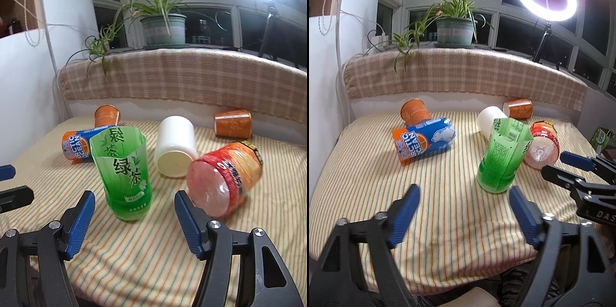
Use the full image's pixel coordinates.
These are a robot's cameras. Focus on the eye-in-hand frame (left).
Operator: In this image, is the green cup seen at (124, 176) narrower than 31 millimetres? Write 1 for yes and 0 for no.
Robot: 0
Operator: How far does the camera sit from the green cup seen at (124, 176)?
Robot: Roughly 15.5 centimetres from the viewpoint.
